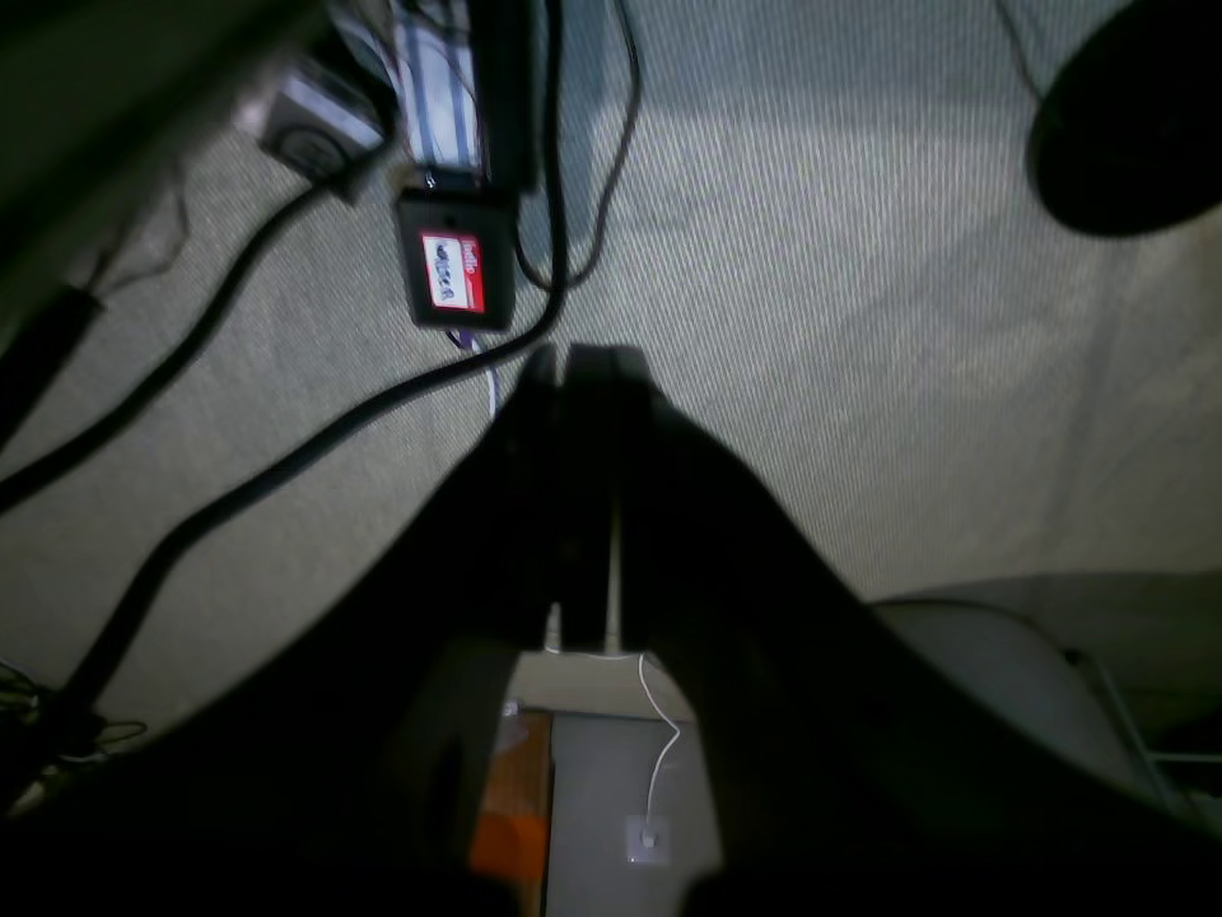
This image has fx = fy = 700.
The span of the small black box at (458,224) from edge to edge is 97mm.
From where the picture was taken, the small black box at (458,224) is about 591mm away.
